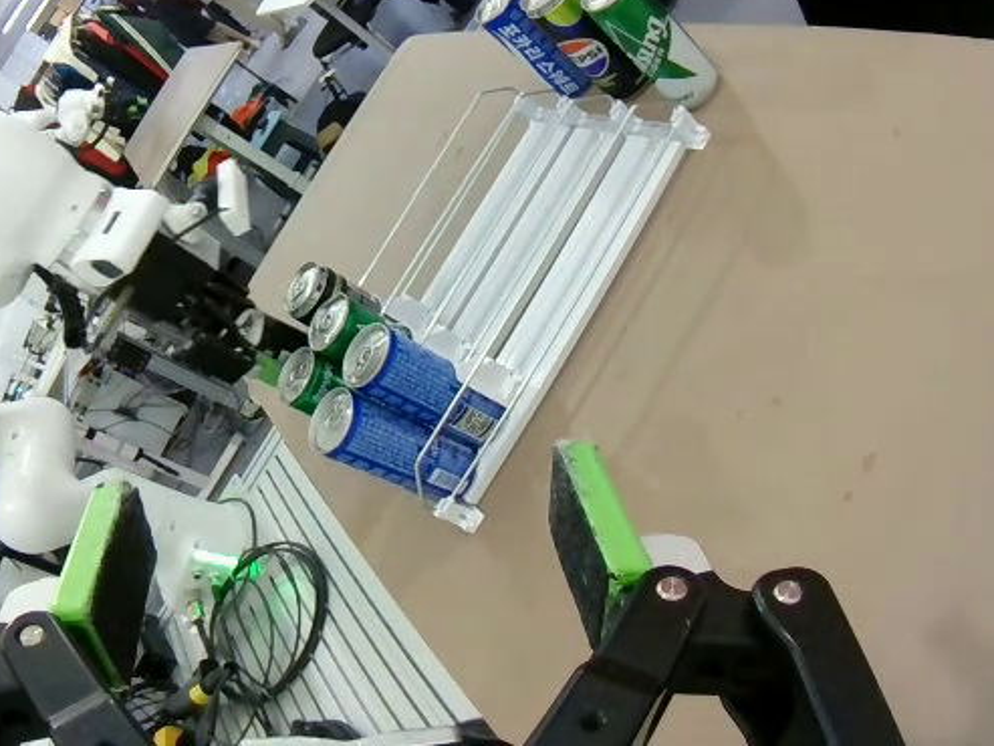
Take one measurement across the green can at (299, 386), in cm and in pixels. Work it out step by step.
True span ~ 4.6 cm
Edge pixels: (285, 400), (324, 362)
Span in the image = sqrt((324 - 285)**2 + (400 - 362)**2) = 54 px
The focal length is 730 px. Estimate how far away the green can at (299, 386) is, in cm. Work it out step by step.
Distance = focal length * true span / span in the image = 730 * 4.6 / 54 = 62.2 cm
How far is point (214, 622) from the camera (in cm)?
99.0
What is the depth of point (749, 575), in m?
0.374
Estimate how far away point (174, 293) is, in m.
0.580
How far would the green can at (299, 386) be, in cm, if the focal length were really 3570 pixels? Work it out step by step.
Distance = focal length * true span / span in the image = 3570 * 4.6 / 54 = 304.1 cm
